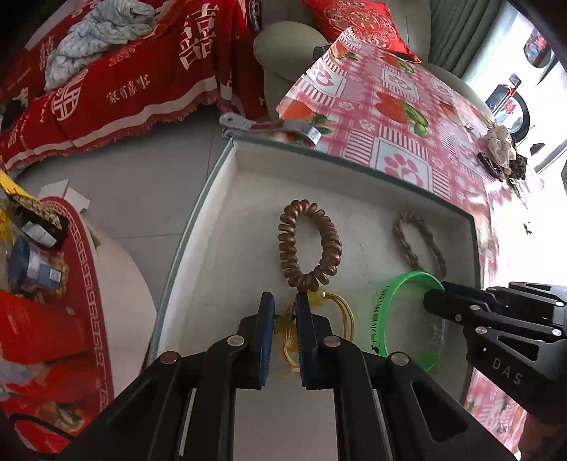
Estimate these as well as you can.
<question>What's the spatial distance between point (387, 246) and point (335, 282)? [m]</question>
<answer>around 0.051 metres</answer>
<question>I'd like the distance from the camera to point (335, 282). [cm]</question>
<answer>around 13.9 centimetres</answer>
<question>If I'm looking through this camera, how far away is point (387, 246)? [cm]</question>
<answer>around 15.2 centimetres</answer>
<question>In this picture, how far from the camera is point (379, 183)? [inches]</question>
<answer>around 5.7 inches</answer>
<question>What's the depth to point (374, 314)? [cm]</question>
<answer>around 13.0 centimetres</answer>
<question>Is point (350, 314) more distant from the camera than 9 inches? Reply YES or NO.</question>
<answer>NO</answer>
